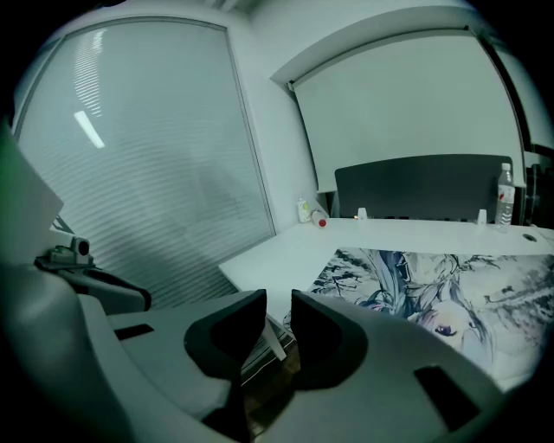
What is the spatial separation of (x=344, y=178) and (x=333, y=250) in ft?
1.20

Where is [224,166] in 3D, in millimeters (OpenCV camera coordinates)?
(-218, -246, 513)

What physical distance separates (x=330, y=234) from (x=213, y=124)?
682 millimetres

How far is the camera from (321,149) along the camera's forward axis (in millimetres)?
728

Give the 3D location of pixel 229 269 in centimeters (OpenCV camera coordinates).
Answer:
(-15.2, 15.1, 41.0)

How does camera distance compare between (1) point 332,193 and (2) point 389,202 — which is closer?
(2) point 389,202

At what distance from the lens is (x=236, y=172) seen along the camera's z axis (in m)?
0.55

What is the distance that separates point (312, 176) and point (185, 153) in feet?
2.47

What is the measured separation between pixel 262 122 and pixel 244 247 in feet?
2.12

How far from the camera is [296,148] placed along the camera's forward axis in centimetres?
75.2

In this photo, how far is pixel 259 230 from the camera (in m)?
0.64

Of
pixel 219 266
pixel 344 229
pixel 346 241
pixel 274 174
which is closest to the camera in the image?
pixel 346 241

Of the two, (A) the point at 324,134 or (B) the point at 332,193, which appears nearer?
(A) the point at 324,134

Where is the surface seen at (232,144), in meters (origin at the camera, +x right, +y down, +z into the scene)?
(-0.196, -0.364, 0.525)

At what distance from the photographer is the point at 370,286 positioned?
207mm

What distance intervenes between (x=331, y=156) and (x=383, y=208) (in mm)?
440

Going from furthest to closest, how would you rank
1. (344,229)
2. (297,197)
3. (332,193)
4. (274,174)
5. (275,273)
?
(332,193), (297,197), (274,174), (344,229), (275,273)

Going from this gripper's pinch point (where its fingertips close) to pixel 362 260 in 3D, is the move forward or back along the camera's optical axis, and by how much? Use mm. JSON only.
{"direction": "forward", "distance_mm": 184}

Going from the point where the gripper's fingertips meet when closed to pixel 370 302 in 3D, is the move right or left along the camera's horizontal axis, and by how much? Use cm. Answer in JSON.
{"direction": "right", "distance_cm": 16.9}

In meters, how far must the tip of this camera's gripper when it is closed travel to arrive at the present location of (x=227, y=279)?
0.51

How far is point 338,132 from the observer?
61.8cm

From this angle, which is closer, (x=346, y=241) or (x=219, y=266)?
(x=346, y=241)

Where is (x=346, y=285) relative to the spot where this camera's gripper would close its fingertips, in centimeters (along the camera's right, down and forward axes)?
(15.1, 7.1, 12.7)

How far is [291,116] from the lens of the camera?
717mm

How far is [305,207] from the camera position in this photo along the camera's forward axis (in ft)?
2.24

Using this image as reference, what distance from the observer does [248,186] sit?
592 mm

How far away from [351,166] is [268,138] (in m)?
0.43
